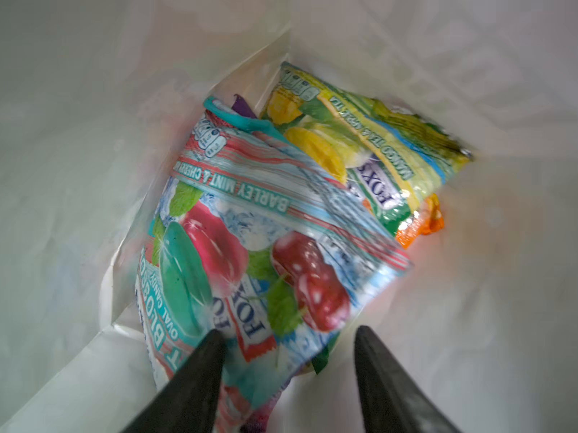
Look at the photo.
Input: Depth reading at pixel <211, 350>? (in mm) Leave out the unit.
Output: 84
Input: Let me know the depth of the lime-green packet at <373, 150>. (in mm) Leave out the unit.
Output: 123
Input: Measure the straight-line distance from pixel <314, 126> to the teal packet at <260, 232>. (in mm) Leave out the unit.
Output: 66
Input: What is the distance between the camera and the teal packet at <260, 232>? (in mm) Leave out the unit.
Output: 95
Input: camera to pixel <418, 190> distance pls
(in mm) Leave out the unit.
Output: 117
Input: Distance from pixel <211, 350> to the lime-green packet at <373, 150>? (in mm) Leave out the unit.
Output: 109
